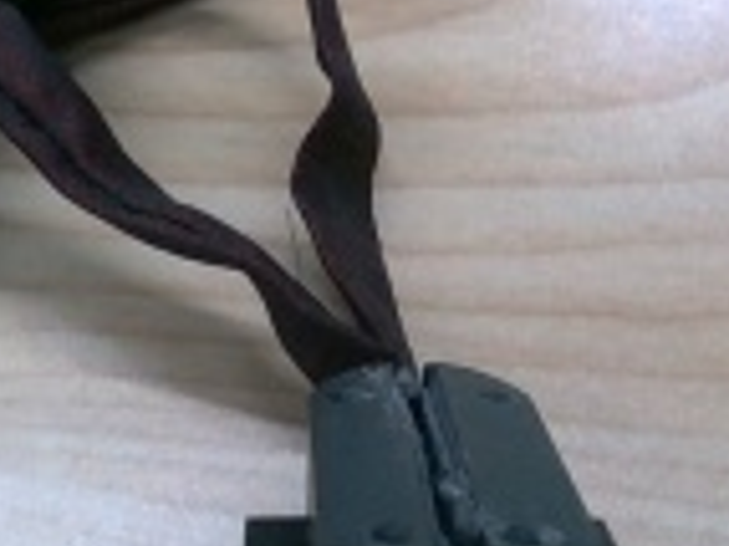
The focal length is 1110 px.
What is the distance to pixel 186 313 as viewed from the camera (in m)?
0.126

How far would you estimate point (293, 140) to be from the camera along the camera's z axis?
140mm

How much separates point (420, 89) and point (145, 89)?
35 millimetres

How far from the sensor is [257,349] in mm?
123

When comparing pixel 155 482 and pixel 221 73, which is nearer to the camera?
pixel 155 482

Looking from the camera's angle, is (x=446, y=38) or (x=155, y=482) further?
(x=446, y=38)

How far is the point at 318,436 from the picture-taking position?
0.297 ft

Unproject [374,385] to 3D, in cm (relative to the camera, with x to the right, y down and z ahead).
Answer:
(0.1, 1.0, 10.0)

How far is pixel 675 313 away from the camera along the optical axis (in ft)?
0.413

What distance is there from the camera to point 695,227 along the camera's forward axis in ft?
0.434

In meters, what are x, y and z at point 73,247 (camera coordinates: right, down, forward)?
(-0.035, -0.003, 0.132)

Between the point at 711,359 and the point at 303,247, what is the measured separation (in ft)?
0.156

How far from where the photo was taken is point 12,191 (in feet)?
0.448

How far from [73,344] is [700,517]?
71mm

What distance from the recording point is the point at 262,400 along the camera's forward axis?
0.390 feet

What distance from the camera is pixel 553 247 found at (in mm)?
131

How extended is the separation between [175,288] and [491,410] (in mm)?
50

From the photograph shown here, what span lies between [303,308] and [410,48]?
0.172ft

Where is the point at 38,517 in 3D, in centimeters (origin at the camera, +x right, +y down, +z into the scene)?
(-3.4, 2.6, 11.3)
